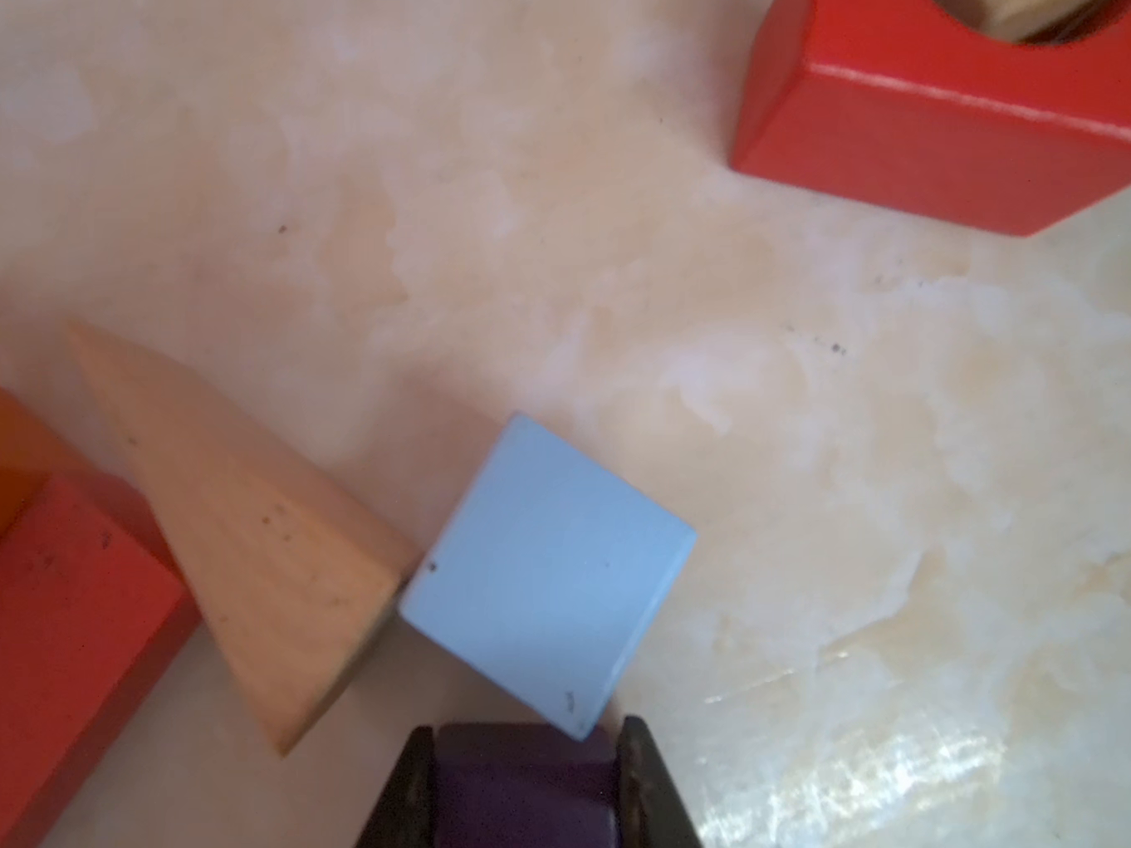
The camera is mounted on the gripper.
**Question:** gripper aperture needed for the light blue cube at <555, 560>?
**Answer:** 0.029 m

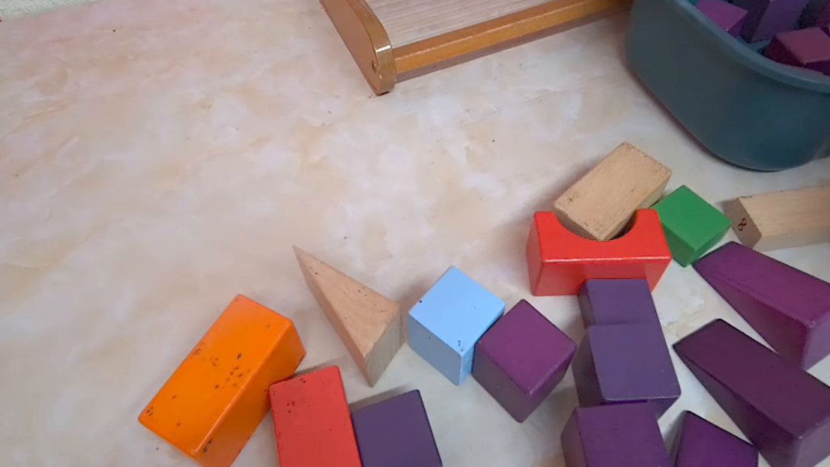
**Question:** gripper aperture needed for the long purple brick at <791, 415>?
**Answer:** 0.032 m

